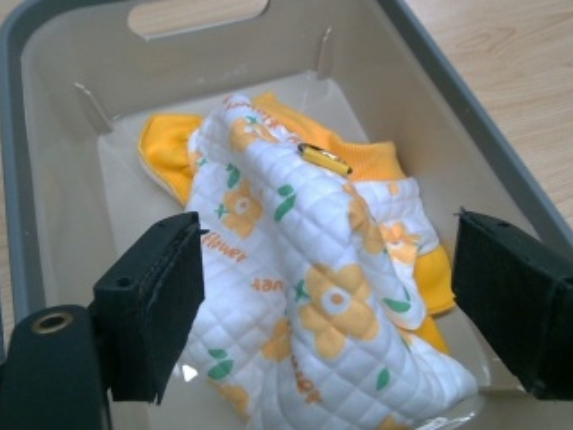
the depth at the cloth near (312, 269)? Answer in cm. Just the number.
13.2
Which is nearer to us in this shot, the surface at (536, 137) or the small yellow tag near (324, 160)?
small yellow tag near (324, 160)
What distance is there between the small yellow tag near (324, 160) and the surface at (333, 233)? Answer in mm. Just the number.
40
